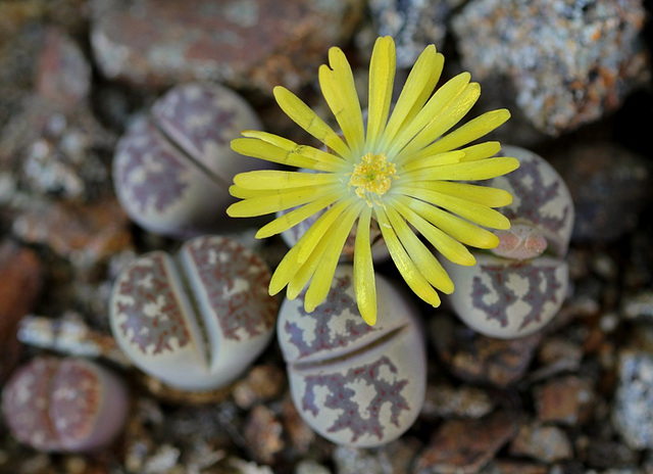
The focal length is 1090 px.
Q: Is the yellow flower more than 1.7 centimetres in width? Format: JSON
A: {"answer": true}
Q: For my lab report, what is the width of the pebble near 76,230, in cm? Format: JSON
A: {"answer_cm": 0.9}
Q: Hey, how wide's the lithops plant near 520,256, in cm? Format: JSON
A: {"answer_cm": 1.6}
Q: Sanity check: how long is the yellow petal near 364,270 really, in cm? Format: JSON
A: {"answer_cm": 1.4}
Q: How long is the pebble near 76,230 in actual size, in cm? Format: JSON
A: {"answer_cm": 1.8}
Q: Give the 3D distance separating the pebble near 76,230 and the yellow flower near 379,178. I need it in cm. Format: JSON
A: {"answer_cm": 5.5}
